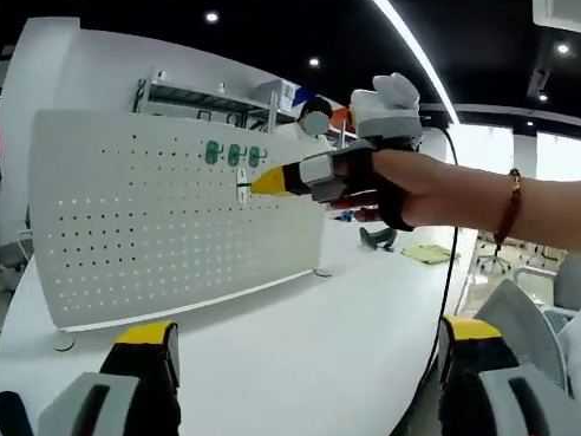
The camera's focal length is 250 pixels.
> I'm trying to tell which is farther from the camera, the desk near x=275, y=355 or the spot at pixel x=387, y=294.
The spot at pixel x=387, y=294
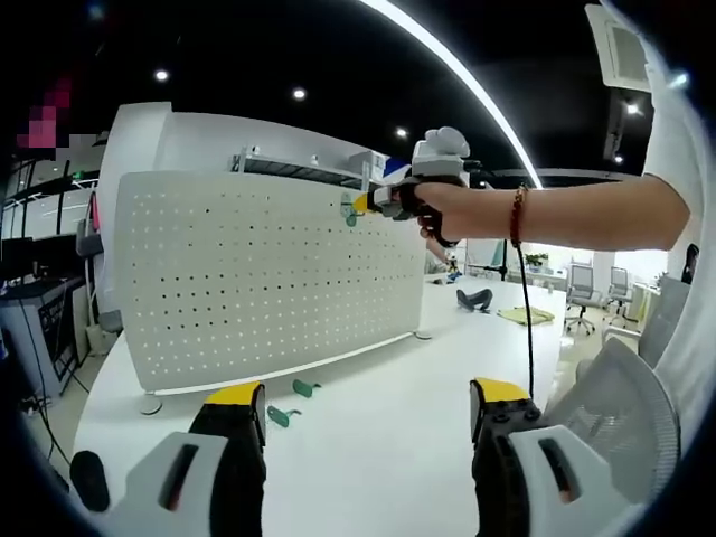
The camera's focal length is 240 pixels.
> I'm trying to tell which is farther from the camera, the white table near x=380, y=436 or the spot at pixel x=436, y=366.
The spot at pixel x=436, y=366
